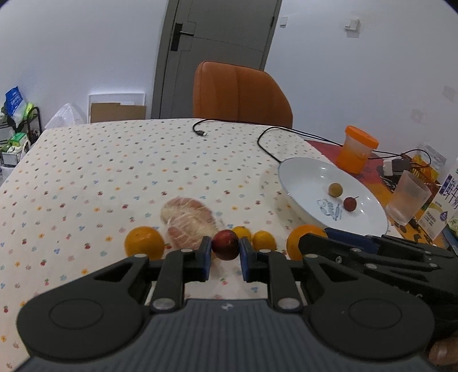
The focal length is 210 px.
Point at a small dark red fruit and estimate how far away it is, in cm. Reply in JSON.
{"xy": [225, 242], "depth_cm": 14.0}
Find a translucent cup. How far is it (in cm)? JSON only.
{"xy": [411, 194], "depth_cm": 31.4}
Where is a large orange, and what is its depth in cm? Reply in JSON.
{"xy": [143, 239], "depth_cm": 17.4}
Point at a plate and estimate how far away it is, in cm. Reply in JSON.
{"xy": [306, 178], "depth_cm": 36.6}
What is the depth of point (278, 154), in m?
0.449
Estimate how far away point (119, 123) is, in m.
0.433
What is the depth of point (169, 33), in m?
1.183
